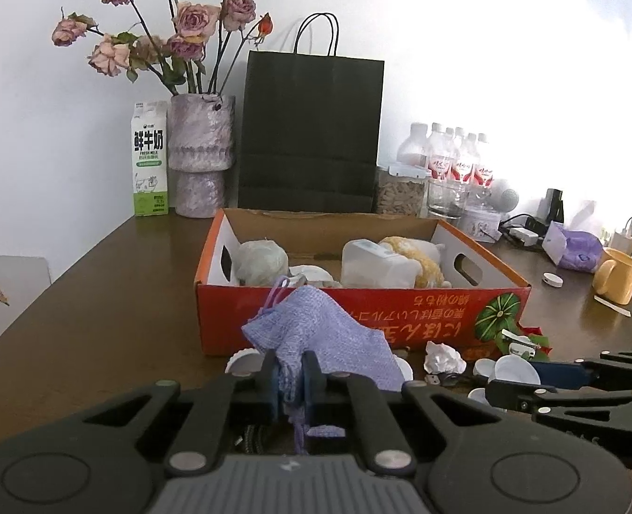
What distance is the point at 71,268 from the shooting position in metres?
0.409

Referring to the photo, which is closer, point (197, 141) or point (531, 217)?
point (197, 141)

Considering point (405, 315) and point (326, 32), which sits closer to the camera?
point (405, 315)

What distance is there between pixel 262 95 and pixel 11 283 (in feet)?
3.029

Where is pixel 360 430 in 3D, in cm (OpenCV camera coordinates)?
(1.0, 3.7, 6.8)

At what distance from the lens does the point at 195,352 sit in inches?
11.49

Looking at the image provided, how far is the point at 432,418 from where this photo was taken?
71 millimetres

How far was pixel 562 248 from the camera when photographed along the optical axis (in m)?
0.587

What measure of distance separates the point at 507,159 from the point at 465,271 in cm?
50.6

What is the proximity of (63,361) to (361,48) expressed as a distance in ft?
2.458

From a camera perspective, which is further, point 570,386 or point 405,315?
point 405,315

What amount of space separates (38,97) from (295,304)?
0.898 meters

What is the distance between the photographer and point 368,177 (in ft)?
2.100

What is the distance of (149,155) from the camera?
0.606 meters

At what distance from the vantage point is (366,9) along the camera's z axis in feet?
2.007

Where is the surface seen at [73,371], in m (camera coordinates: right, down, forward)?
(-0.210, 0.098, 0.238)

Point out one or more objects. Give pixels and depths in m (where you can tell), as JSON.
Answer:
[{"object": "black paper bag", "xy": [311, 132], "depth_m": 0.609}, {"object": "milk carton", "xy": [149, 160], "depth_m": 0.609}, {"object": "purple woven pouch", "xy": [323, 338]}, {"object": "red cardboard box", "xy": [388, 315], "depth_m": 0.292}, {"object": "yellow mug", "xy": [618, 275]}]

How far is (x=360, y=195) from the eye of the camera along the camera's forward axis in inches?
25.73
